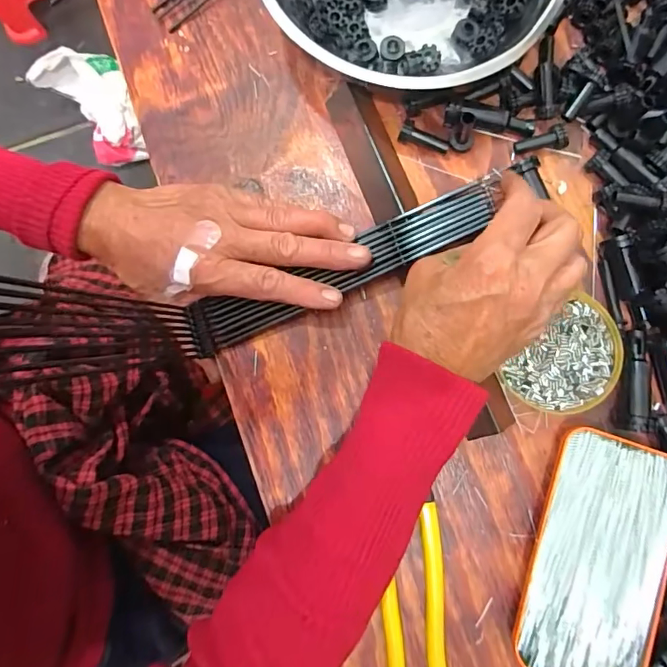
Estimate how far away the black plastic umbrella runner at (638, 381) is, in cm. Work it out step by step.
Opposite edges: (638, 329), (638, 433)
Real size ≈ 6.8 cm
Size in the image = 433 − 329 = 104 px
Focal length ≈ 480 px
Distance = focal length × real size / size in the image = 480 × 6.8 / 104 = 31.4 cm
